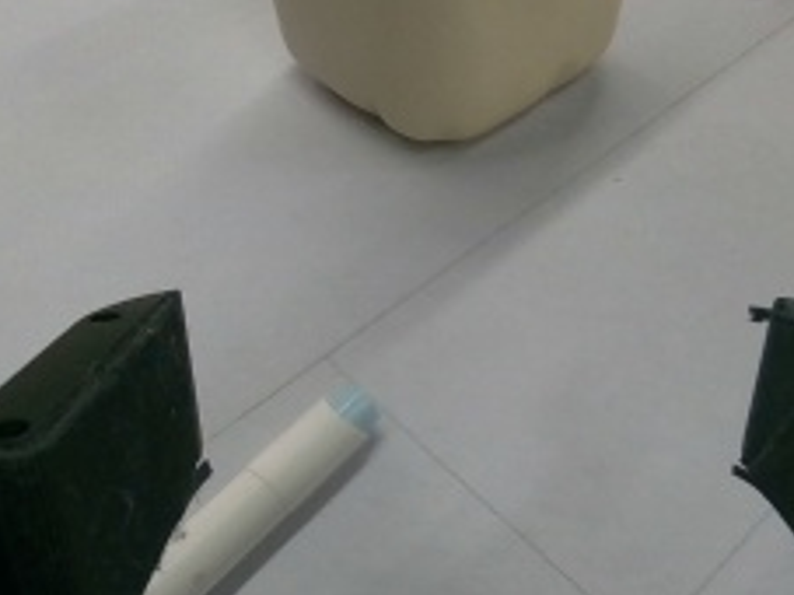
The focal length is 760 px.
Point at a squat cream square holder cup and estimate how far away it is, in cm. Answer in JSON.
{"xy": [445, 61], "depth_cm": 18.5}
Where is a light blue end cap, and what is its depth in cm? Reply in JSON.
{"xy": [355, 404], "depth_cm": 15.7}
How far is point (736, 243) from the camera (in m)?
0.188
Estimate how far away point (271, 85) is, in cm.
23.3
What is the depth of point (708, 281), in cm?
18.2
